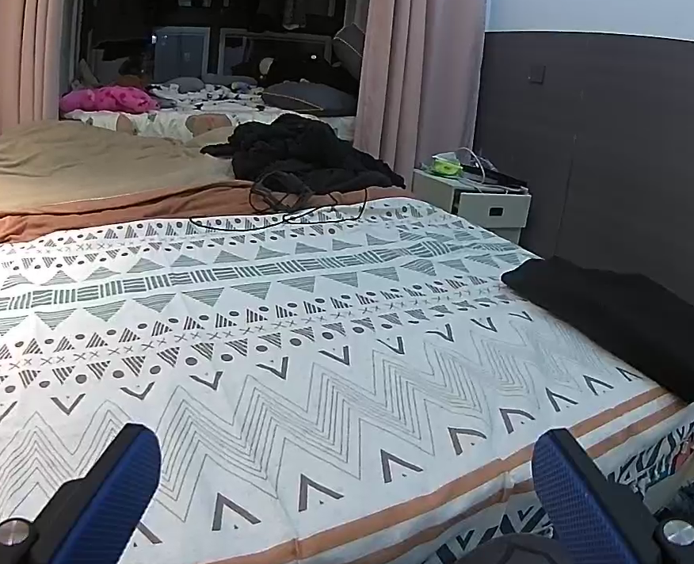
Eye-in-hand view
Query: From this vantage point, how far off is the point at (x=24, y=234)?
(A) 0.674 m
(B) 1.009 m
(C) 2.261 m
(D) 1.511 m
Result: (B) 1.009 m
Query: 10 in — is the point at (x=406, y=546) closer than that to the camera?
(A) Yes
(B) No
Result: (B) No
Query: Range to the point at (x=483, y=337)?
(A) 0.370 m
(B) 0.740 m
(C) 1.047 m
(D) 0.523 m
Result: (B) 0.740 m
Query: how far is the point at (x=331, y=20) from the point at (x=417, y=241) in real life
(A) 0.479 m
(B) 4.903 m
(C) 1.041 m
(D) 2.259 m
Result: (D) 2.259 m
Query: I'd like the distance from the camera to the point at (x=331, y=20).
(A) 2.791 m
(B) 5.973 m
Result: (A) 2.791 m
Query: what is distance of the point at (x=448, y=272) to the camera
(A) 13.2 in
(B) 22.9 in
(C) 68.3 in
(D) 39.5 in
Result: (D) 39.5 in
